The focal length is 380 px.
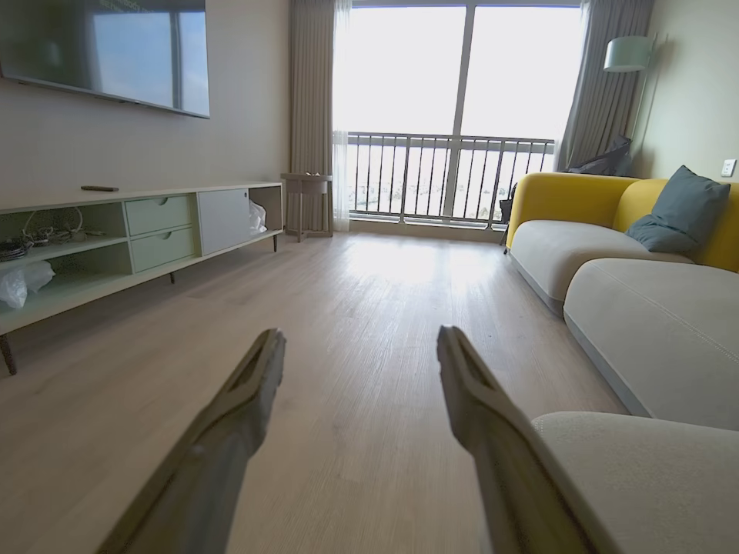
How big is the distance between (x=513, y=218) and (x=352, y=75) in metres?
1.858

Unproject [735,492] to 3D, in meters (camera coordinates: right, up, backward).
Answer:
(0.334, -0.197, -0.341)

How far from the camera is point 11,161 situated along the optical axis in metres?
1.219

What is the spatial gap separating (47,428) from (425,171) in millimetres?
3089

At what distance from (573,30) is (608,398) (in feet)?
9.830

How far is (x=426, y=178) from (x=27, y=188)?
277.9cm

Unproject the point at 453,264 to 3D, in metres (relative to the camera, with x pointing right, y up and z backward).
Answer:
(0.550, 0.079, -2.498)

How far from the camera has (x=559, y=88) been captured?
302.8cm

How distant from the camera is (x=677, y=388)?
812 mm

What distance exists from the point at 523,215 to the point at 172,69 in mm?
2169

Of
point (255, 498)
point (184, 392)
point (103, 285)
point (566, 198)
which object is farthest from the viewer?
point (566, 198)

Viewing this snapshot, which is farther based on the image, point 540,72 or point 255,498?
point 540,72

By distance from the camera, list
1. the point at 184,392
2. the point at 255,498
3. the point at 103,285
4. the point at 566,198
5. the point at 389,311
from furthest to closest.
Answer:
the point at 566,198
the point at 389,311
the point at 103,285
the point at 184,392
the point at 255,498

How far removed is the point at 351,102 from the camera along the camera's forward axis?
332.5 centimetres

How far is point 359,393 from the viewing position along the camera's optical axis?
1089mm

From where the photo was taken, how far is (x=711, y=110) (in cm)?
190.4

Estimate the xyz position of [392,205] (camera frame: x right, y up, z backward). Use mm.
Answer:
(210, 655, -3497)

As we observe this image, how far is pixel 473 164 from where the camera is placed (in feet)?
10.794

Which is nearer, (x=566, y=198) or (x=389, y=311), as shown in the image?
(x=389, y=311)

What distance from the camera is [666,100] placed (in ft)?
7.701

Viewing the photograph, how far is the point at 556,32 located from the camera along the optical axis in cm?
293.6

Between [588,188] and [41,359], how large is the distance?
2.731 m
